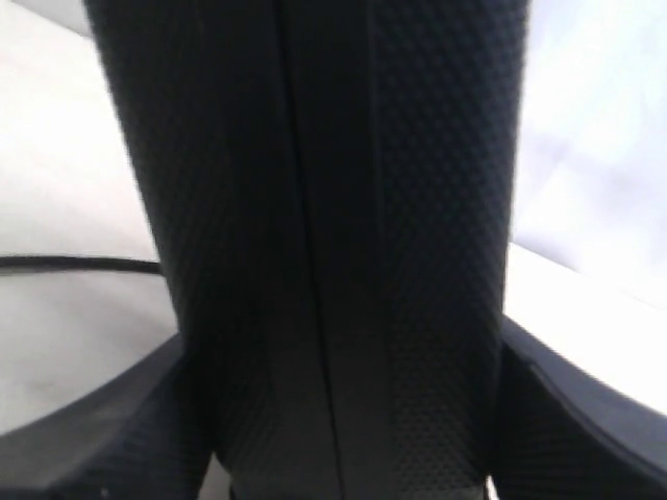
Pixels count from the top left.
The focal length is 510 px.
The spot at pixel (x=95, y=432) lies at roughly 2.6 inches from the camera.
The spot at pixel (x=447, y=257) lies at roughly 3.0 inches from the camera.
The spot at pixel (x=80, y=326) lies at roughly 9.6 inches from the camera.
